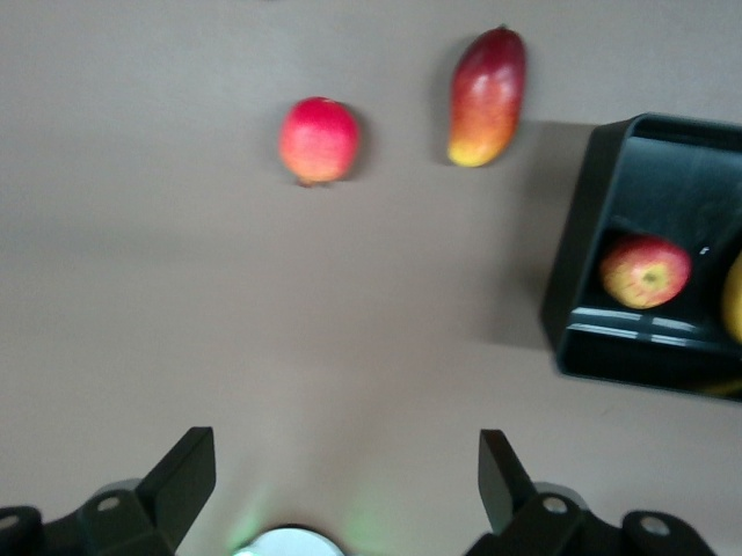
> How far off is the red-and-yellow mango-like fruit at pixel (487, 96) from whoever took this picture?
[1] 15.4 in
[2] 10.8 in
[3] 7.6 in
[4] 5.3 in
1
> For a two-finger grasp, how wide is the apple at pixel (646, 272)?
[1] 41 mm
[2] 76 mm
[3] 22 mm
2
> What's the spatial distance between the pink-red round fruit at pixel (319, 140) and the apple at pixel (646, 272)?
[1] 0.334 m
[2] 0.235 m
1
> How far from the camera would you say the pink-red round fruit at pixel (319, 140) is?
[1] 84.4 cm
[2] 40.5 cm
2
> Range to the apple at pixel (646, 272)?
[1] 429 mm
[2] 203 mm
1
